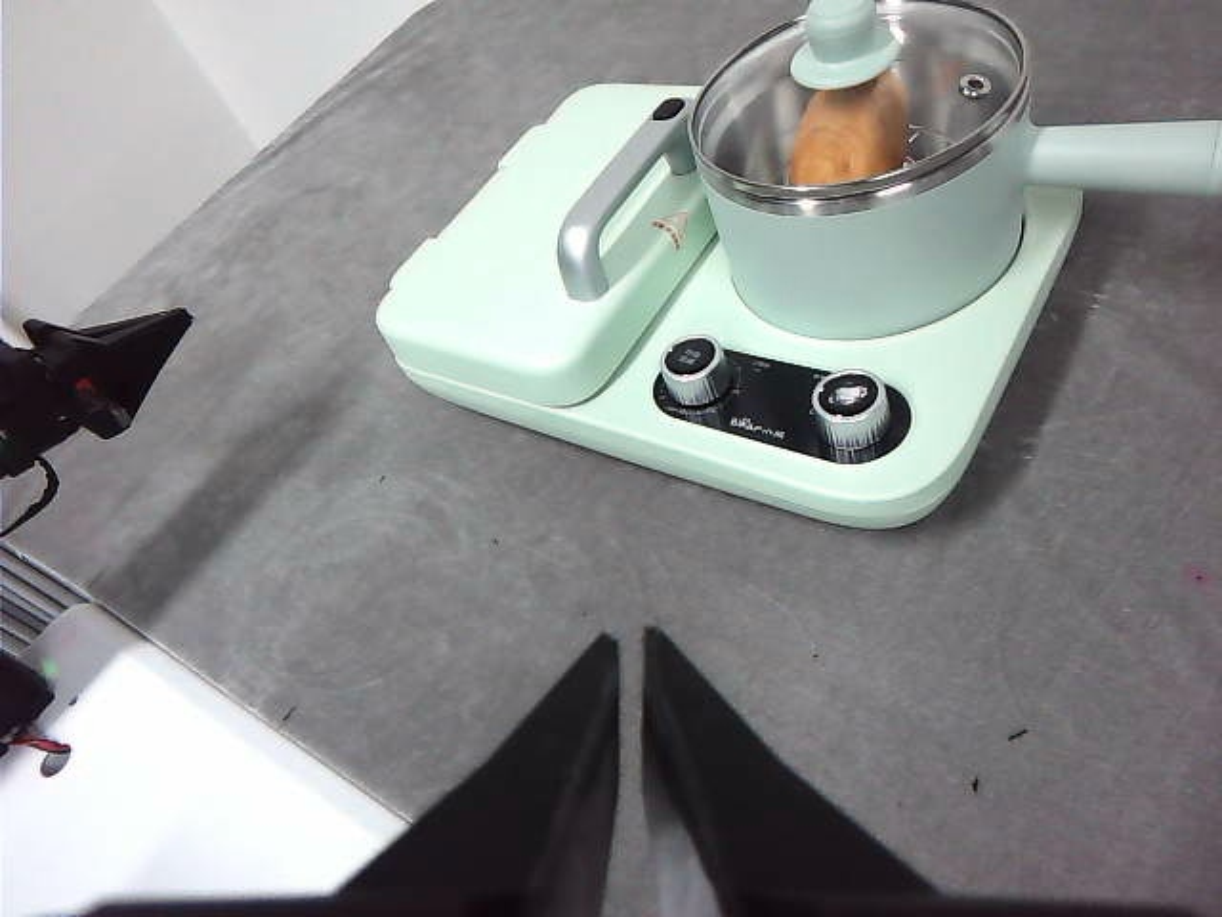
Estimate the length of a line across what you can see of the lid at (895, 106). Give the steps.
Physical size ≈ 15.3 cm
Edge pixels: (695, 106), (1024, 106)
Apparent size = 1024 − 695 = 329 px
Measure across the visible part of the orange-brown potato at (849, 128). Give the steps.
Physical size ≈ 5.2 cm
Edge pixels: (796, 136), (908, 120)
Apparent size = √((908 − 796)² + (136 − 120)²) = 113 px
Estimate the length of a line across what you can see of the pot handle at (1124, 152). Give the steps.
Physical size ≈ 2.7 cm
Edge pixels: (1124, 125), (1124, 190)
Apparent size = 190 − 125 = 65 px
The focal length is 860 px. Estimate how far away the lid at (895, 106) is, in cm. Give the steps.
Distance = focal length × physical size / apparent size = 860 × 15.3 / 329 = 40.0 cm
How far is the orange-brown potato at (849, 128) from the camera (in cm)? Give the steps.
Distance = focal length × physical size / apparent size = 860 × 5.2 / 113 = 39.6 cm
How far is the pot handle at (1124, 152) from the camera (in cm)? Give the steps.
Distance = focal length × physical size / apparent size = 860 × 2.7 / 65 = 35.7 cm
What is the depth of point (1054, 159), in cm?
38.6
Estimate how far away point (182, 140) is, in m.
1.521
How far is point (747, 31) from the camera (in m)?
0.778
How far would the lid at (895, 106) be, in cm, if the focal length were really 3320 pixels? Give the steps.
Distance = focal length × physical size / apparent size = 3320 × 15.3 / 329 = 154.4 cm
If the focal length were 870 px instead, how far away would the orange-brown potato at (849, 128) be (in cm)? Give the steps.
Distance = focal length × physical size / apparent size = 870 × 5.2 / 113 = 40.0 cm
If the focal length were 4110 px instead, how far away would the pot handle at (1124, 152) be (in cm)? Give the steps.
Distance = focal length × physical size / apparent size = 4110 × 2.7 / 65 = 170.7 cm
